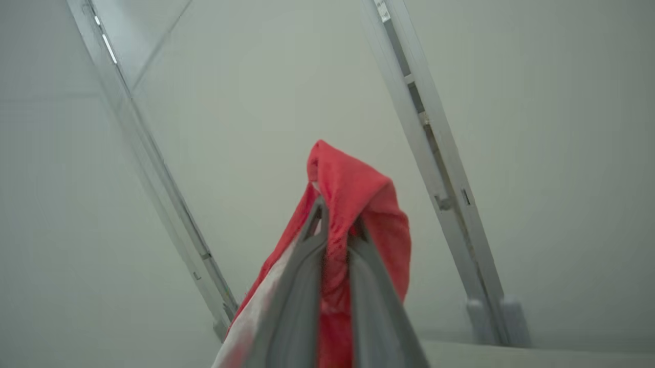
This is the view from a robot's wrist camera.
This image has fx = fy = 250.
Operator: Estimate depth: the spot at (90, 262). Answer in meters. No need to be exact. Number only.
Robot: 0.77
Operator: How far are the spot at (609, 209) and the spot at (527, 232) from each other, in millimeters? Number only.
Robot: 124
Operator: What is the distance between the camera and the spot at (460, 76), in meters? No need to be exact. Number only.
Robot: 0.45
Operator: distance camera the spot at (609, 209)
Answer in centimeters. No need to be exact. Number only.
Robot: 40
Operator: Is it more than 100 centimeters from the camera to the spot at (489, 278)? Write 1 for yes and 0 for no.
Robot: 0
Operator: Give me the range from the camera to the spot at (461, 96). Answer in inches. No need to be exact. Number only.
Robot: 18
